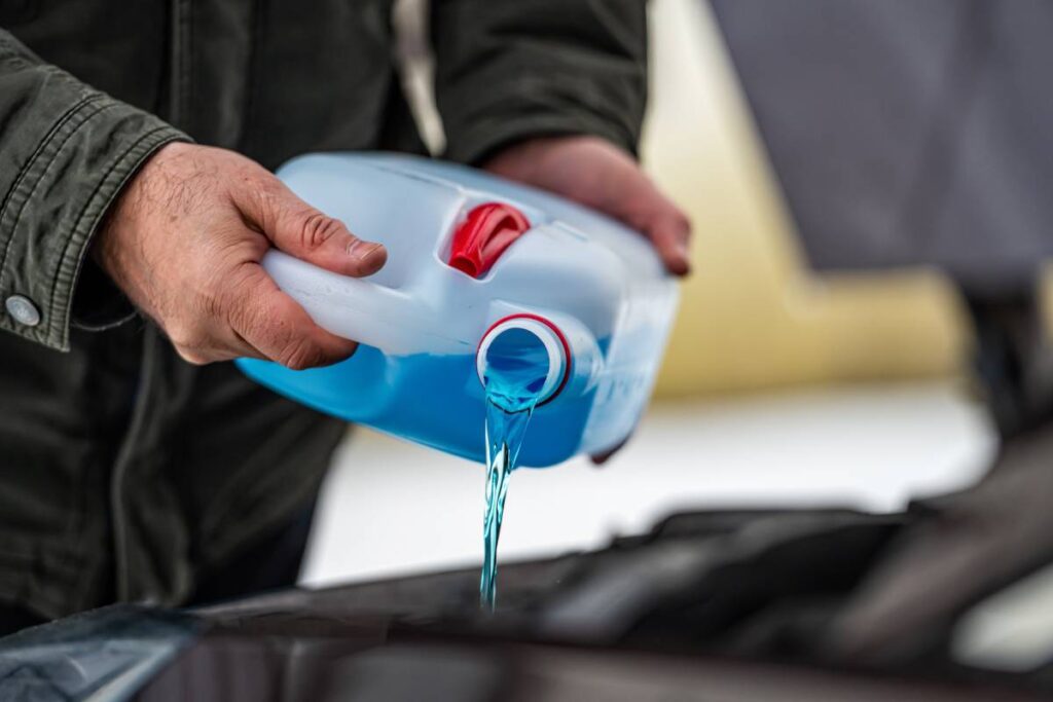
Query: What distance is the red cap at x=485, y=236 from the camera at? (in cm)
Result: 81.0 cm.
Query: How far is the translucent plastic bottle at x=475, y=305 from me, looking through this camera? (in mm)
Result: 799 mm.
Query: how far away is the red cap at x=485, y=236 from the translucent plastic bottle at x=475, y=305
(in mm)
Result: 32 mm.
